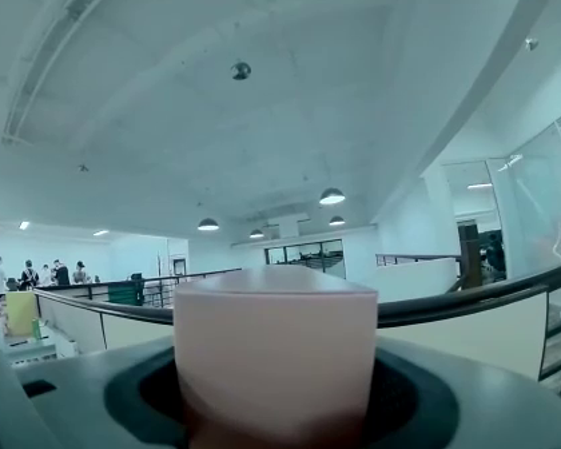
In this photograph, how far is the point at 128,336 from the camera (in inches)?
26.89

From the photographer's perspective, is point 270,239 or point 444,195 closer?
point 444,195

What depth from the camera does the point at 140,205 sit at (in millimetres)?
4360

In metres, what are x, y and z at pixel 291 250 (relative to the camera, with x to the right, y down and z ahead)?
(0.396, 0.907, 6.965)

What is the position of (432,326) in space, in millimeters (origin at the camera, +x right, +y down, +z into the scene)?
(380, 251, 398)

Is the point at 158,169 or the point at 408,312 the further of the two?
the point at 158,169

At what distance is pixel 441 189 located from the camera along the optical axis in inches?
99.35

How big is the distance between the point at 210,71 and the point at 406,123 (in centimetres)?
253.1

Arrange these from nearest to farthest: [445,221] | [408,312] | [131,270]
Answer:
1. [408,312]
2. [445,221]
3. [131,270]

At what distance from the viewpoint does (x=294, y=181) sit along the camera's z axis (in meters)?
5.31

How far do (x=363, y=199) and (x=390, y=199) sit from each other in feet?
8.48

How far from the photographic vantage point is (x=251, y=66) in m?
2.19

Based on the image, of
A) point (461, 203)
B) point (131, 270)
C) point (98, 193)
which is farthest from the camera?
point (131, 270)

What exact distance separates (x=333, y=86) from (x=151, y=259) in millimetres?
6274

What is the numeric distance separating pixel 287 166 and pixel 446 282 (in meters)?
3.87

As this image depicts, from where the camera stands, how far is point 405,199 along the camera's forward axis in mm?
3674

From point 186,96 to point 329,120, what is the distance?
7.666ft

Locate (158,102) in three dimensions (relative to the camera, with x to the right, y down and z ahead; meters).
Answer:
(-1.759, -1.793, 2.432)

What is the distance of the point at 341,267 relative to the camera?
6.50 metres

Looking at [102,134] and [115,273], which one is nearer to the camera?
[102,134]

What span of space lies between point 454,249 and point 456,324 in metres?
2.81

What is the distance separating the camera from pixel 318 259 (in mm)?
6721

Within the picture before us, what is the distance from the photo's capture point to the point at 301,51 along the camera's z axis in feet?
6.68
